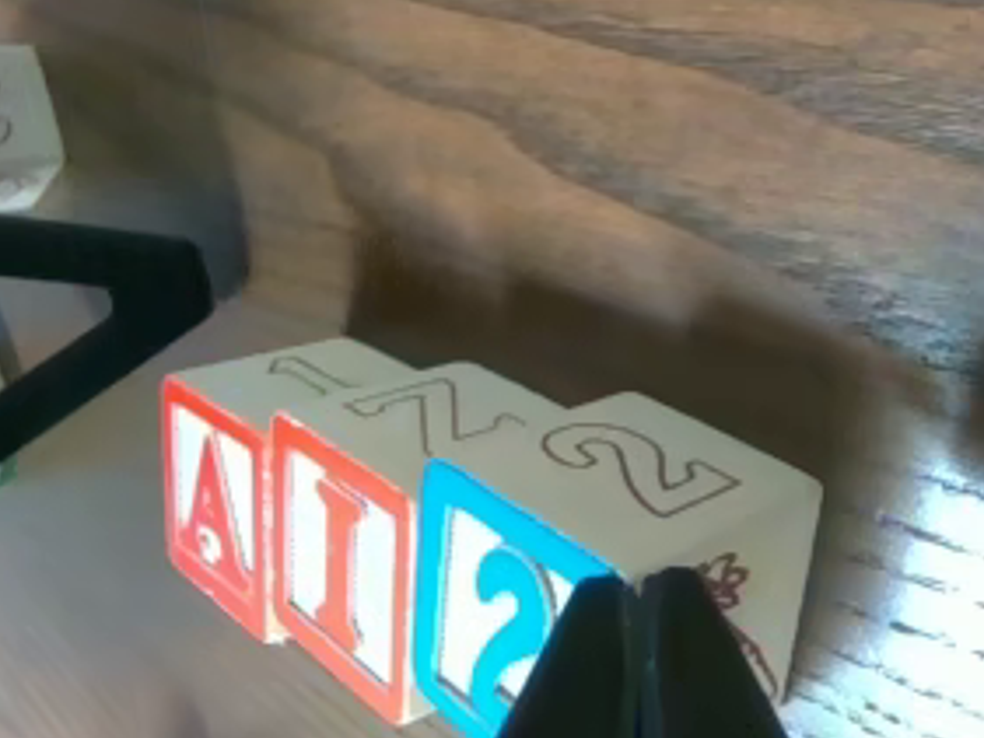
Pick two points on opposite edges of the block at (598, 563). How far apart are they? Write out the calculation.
Real span ≈ 4.1 cm
Edge pixels: (417, 592), (815, 530)
Apparent span = √((815 - 417)² + (592 - 530)²) = 403 px
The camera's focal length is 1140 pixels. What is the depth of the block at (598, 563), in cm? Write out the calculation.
Distance = focal length · real span / apparent span = 1140 · 4.1 / 403 = 11.6 cm
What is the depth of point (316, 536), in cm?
13.3
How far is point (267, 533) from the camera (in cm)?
14.2
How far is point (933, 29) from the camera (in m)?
0.103
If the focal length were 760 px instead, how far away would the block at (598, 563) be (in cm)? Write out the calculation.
Distance = focal length · real span / apparent span = 760 · 4.1 / 403 = 7.7 cm
